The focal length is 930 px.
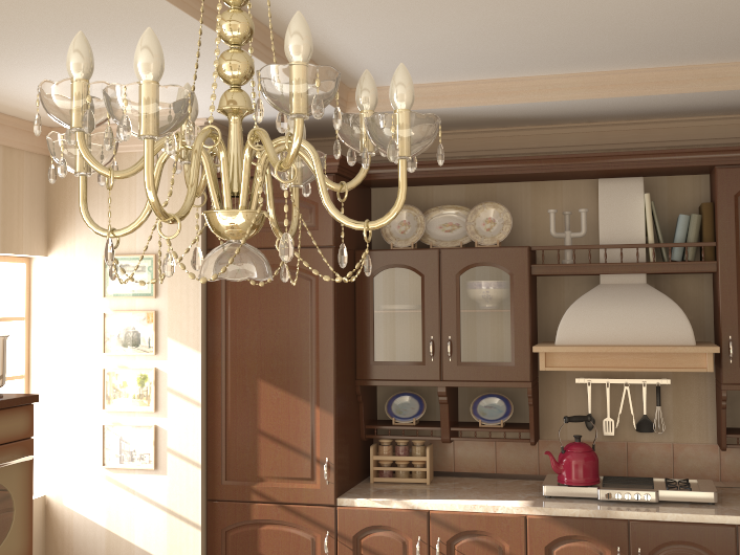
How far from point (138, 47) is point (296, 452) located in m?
3.21

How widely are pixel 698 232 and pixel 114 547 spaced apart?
294 centimetres

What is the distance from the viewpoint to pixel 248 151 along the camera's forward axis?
1213 mm

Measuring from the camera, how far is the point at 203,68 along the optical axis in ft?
10.7

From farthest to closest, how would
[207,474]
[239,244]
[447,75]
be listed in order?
[207,474] > [447,75] > [239,244]

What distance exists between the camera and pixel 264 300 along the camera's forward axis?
4.12m

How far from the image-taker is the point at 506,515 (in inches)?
150

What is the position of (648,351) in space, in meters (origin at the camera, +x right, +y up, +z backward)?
(1.15, -0.30, -3.81)

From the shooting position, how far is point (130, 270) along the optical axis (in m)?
4.26

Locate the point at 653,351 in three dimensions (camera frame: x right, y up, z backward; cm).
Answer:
(117, -30, -380)

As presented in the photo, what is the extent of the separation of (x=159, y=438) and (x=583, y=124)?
2412mm

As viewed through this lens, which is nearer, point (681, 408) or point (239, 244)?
point (239, 244)

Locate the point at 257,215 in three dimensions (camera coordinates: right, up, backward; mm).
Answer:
(-141, 78, -1165)

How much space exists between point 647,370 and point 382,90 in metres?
1.63

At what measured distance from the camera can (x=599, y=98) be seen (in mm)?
3777

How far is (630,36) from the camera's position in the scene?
127 inches

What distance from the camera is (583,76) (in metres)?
3.76

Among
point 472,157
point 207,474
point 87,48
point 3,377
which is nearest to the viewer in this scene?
point 87,48

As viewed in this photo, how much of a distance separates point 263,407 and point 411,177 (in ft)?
4.04

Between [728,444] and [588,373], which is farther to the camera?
[588,373]

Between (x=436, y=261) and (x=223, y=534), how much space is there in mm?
1537

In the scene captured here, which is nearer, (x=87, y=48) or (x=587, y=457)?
(x=87, y=48)

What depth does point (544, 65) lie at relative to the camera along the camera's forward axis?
363 cm
